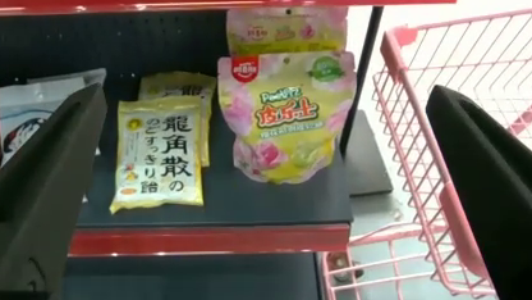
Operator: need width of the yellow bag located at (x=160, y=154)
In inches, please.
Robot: 5 in
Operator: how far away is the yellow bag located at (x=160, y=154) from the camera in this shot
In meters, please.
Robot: 0.63 m
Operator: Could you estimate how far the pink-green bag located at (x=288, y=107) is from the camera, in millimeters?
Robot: 530 mm
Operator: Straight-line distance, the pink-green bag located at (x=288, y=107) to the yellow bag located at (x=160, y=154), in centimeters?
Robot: 21 cm
